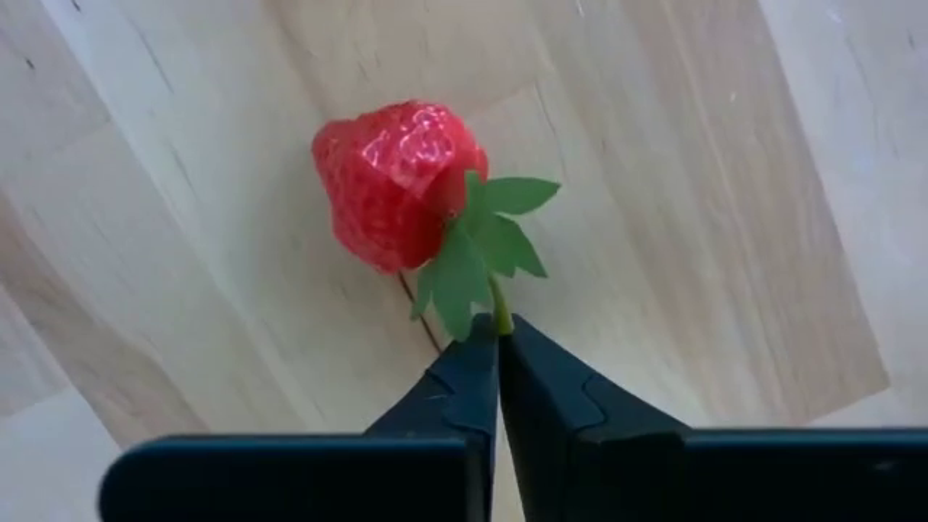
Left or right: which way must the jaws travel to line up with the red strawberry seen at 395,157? Left, I think.
